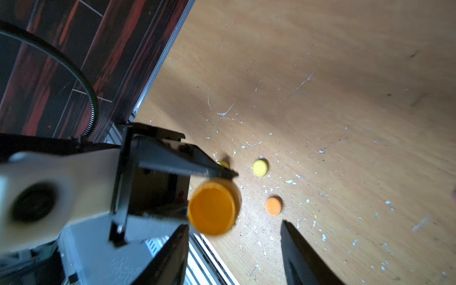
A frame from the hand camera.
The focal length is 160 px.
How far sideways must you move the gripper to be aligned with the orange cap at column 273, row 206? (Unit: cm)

Close to 8.4 cm right.

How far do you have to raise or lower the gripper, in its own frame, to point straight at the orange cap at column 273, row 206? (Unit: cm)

Go 16.6 cm down.

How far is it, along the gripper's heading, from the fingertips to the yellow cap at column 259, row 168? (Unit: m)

0.222 m.

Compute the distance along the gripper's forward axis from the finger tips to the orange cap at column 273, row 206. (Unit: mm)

172 mm more.

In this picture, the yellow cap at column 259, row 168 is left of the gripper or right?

Going by the photo, right.

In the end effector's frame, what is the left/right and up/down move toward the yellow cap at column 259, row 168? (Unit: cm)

Go 6.0 cm right and 11.4 cm down.

